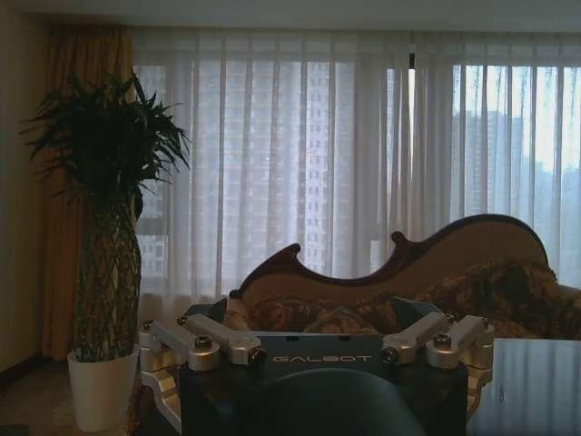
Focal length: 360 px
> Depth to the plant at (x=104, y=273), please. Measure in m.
1.80
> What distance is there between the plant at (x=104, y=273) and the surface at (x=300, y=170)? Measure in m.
1.40
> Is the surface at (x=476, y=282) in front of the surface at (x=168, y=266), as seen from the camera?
Yes.
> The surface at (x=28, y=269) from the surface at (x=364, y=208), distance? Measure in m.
2.28
